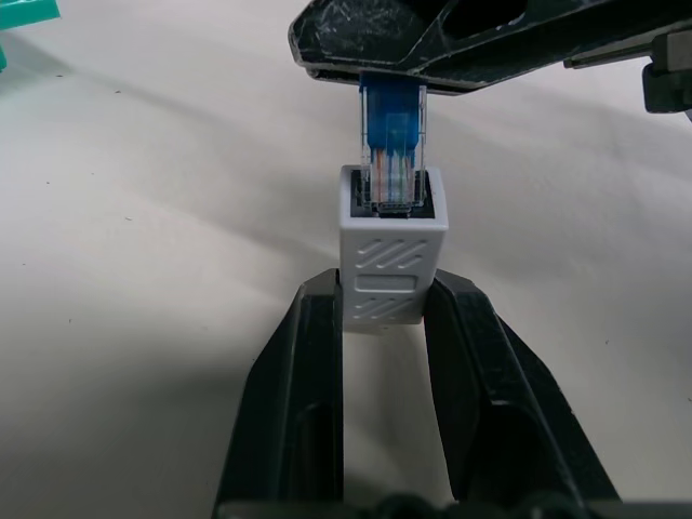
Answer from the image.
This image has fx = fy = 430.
Q: how far away is the white coupler at pixel 390,260 from the camera in this shot
I need it in metres.
A: ~0.084 m
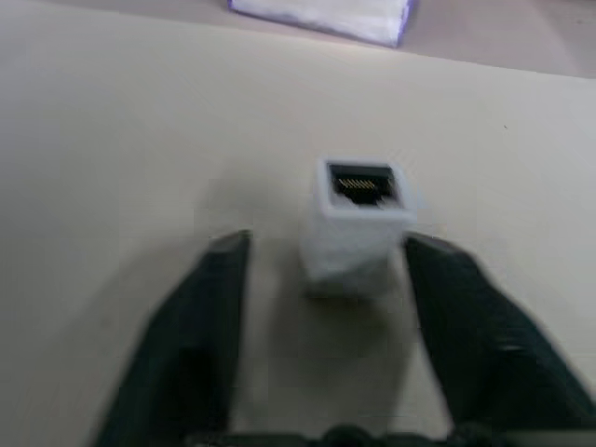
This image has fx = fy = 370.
Q: how far away is the white coupler at pixel 358,224 from the camera in this shot
I need it in metres.
A: ~0.086 m
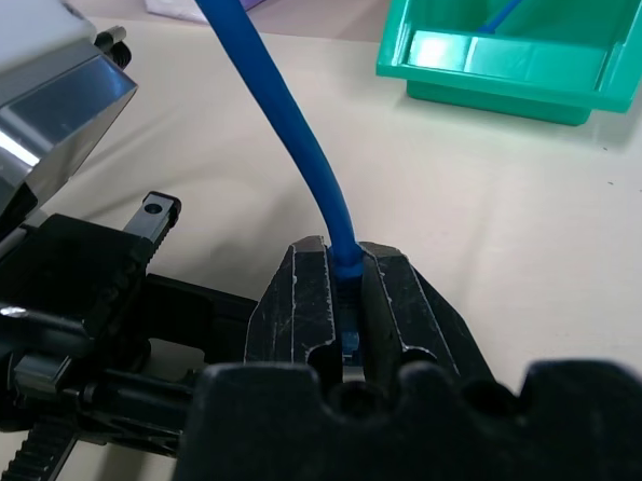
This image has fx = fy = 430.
Q: how far away is the surface at 583,397 from the camera in this shot
I need it in metres.
A: ~0.054 m
